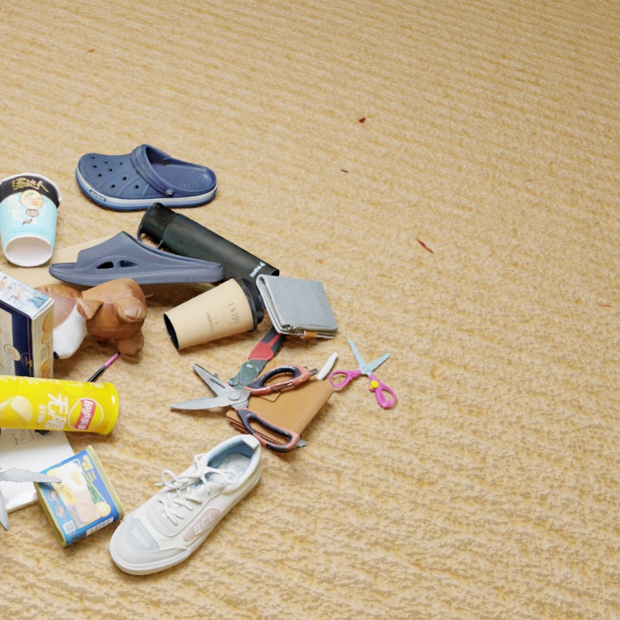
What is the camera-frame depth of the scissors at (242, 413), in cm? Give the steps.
Opposite edges: (193, 365), (315, 415)
Actual size across the line of sight: about 18.6 cm
Apparent size = sqrt((315 - 193)^2 + (415 - 365)^2) = 132 px
Focal length: about 790 px
Distance from the camera = focal length * actual size / apparent size = 790 * 18.6 / 132 = 111.3 cm
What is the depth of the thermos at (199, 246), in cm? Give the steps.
Opposite edges: (145, 210), (277, 276)
Actual size across the line of sight: about 24.2 cm
Apparent size = sqrt((277 - 145)^2 + (276 - 210)^2) = 148 px
Distance from the camera = focal length * actual size / apparent size = 790 * 24.2 / 148 = 129.2 cm
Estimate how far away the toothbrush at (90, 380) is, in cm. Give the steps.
Opposite edges: (118, 353), (40, 434)
Actual size across the line of sight: about 16.1 cm
Apparent size = sqrt((118 - 40)^2 + (434 - 353)^2) = 112 px
Distance from the camera = focal length * actual size / apparent size = 790 * 16.1 / 112 = 113.6 cm
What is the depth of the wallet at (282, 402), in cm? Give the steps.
Opposite edges: (335, 353), (280, 452)
Actual size across the line of sight: about 16.4 cm
Apparent size = sqrt((335 - 280)^2 + (452 - 353)^2) = 113 px
Distance from the camera = focal length * actual size / apparent size = 790 * 16.4 / 113 = 114.7 cm
